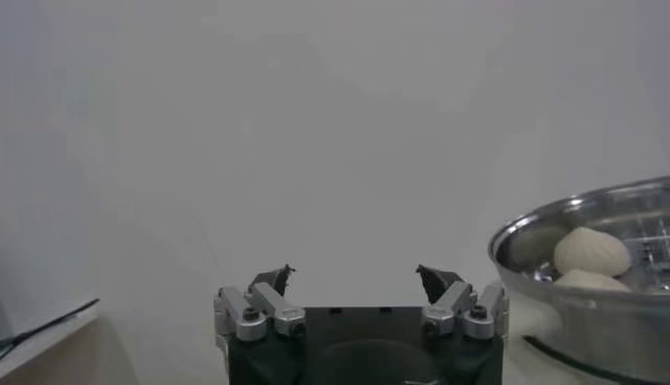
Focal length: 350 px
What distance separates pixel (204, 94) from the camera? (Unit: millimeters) 612
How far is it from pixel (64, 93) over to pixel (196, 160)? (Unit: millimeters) 261
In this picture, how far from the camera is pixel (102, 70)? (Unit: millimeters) 606
